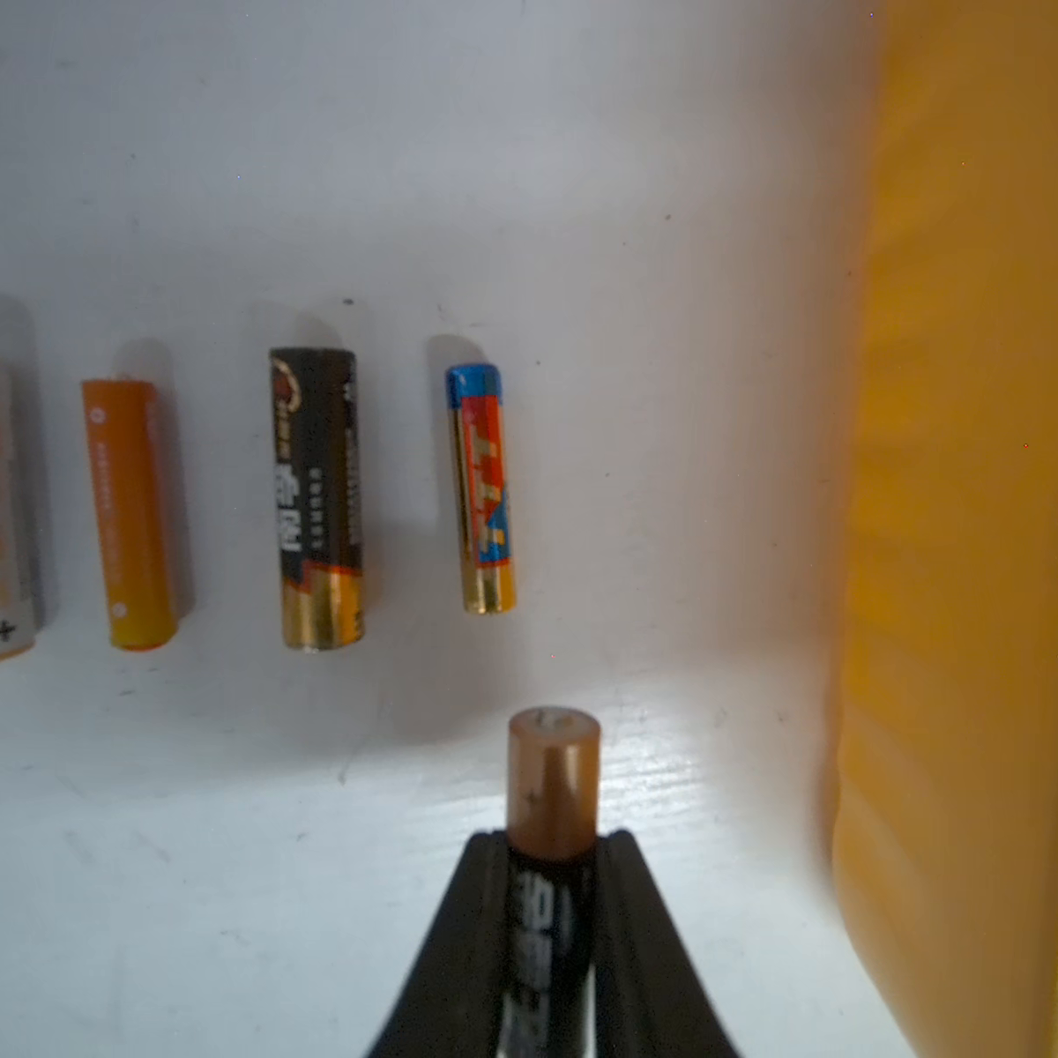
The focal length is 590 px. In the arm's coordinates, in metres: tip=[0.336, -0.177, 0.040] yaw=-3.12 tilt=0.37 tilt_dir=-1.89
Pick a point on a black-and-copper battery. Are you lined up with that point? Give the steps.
Black-and-copper battery: at (551, 778)
Where the gripper would land: (556, 855)
Gap right in the image ≈ -0.003 m
Gap up in the image ≈ 0.018 m
Image right, in the arm's axes = (cos(yaw), sin(yaw)) = (cos(-3.12), sin(-3.12)) = (-1.000, -0.022)
Image up, in the arm's axes = (-sin(yaw), cos(yaw)) = (0.022, -1.000)
Move = gap right * image right + gap up * image up = -0.003 * (-1.000, -0.022) + 0.018 * (0.022, -1.000) = (0.003, -0.018) m
Goal = tip + move = (0.336, -0.177) + (0.003, -0.018) = (0.339, -0.195) m
Distance to move = sqrt(0.003^2 + (-0.018)^2) = 0.018 m
Lined up (within 0.02 m)? 0.018 < 0.02, so yes
